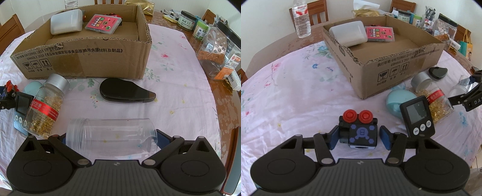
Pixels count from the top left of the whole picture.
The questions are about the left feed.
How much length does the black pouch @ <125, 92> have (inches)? 3
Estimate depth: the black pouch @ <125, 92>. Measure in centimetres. 16
